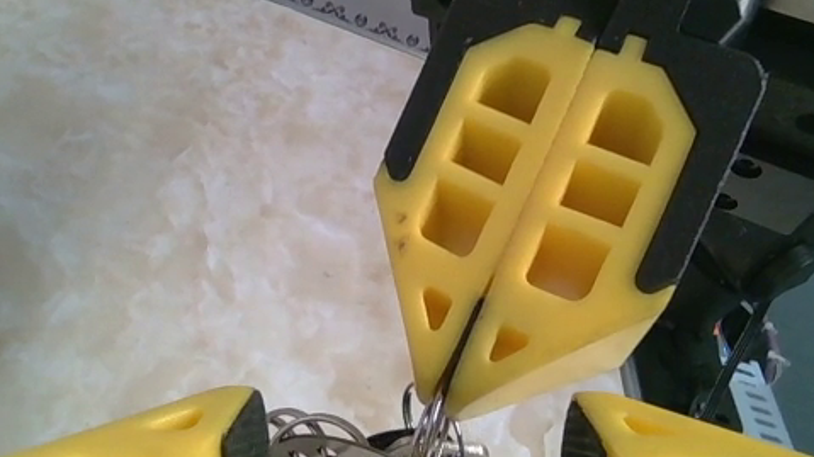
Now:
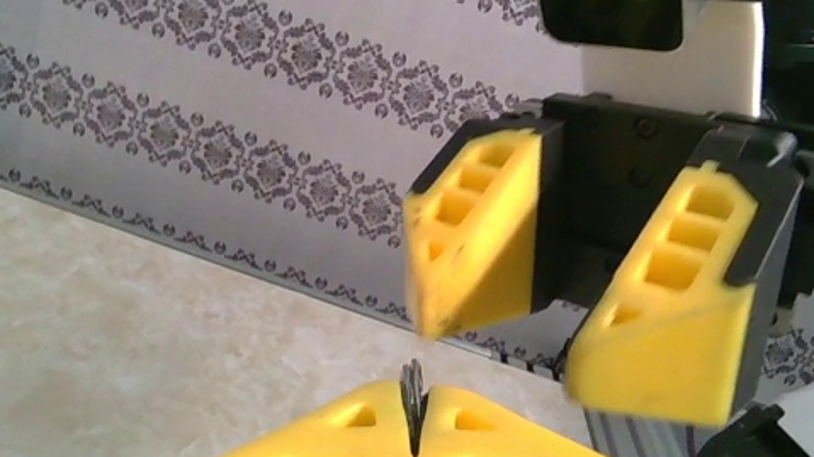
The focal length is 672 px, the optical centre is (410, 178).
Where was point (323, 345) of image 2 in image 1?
[313, 61]
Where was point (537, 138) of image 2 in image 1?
moved
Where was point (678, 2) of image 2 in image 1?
moved
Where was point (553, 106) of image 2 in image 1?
moved
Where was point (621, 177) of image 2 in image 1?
moved
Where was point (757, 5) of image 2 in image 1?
out of view
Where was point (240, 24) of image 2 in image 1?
out of view
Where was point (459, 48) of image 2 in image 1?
out of view
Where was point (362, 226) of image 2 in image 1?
out of view
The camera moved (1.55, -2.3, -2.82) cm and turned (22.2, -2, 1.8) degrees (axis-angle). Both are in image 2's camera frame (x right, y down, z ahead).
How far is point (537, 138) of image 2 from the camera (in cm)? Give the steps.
Match in image 1: it moved, so can't triangulate
Depth by eye ≈ 18.7 cm
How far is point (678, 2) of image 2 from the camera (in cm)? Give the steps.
Match in image 1: it moved, so can't triangulate
Depth by eye ≈ 16.8 cm
